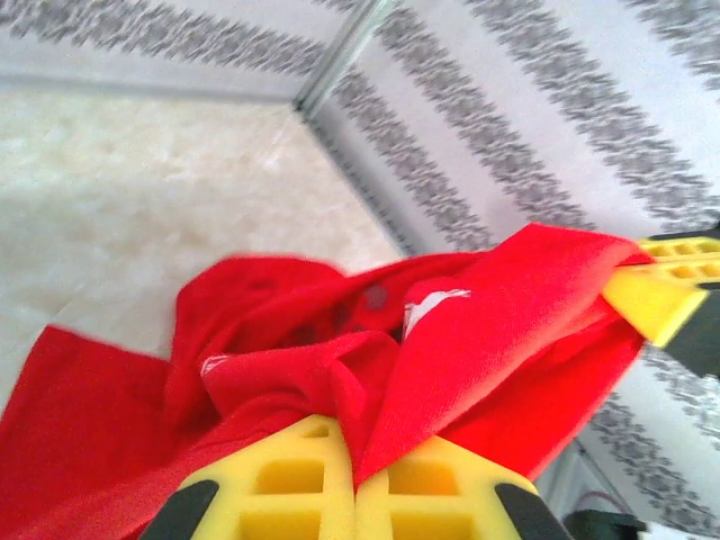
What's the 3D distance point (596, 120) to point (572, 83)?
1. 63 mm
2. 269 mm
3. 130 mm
1. 63 mm
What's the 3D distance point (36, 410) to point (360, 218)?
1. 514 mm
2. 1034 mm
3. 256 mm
1. 514 mm
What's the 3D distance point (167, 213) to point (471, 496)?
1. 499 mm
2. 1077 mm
1. 499 mm
